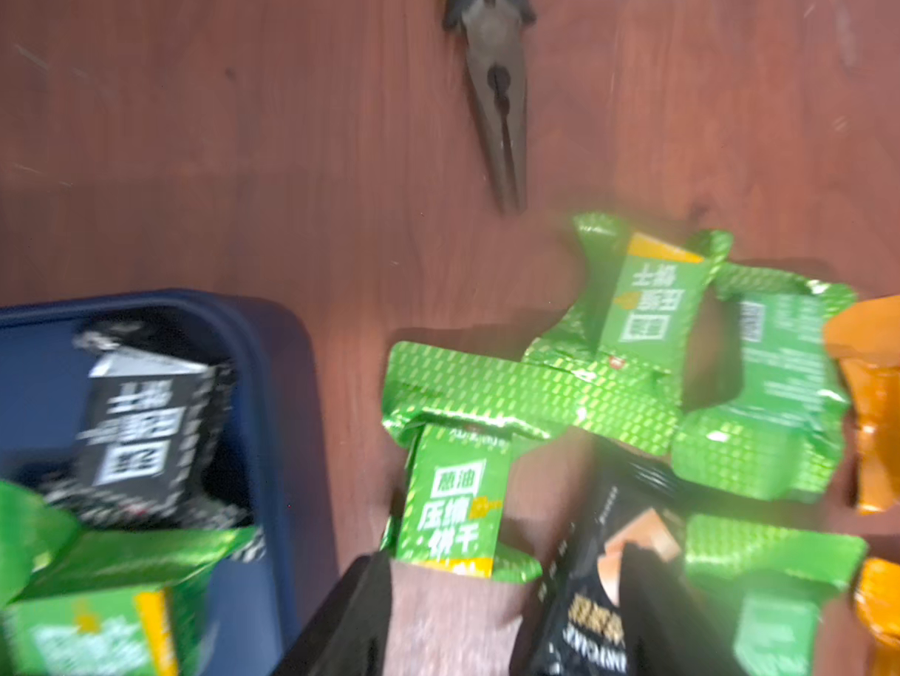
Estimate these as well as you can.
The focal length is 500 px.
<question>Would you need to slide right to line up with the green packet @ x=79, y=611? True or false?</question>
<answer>False.</answer>
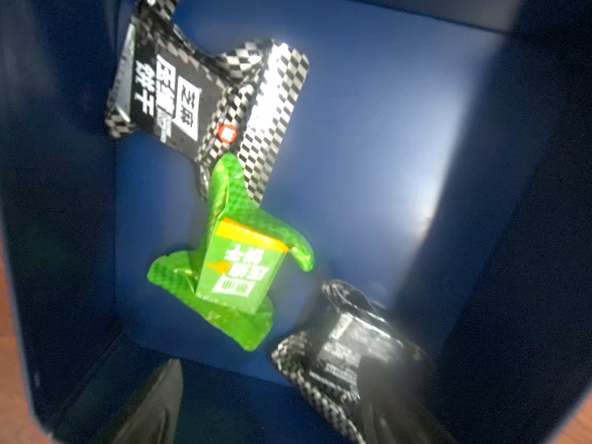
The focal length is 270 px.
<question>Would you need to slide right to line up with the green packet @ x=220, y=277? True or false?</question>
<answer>False.</answer>
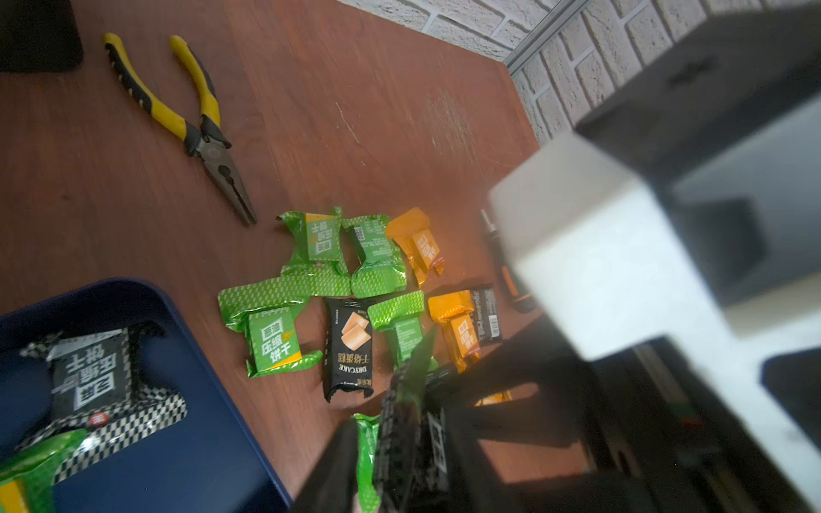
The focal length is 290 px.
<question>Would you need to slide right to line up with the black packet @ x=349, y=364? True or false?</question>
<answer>False.</answer>
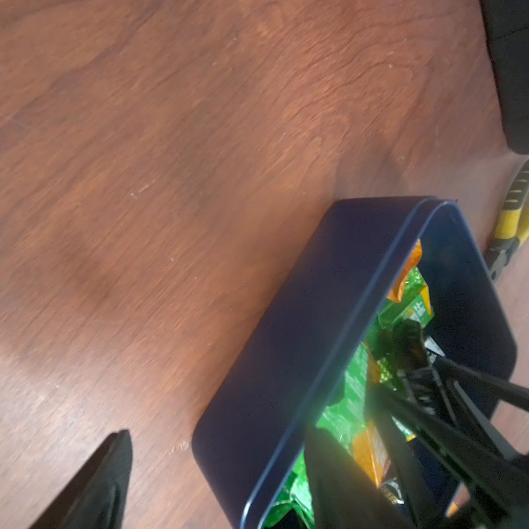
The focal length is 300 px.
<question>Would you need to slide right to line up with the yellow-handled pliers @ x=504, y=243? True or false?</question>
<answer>True.</answer>
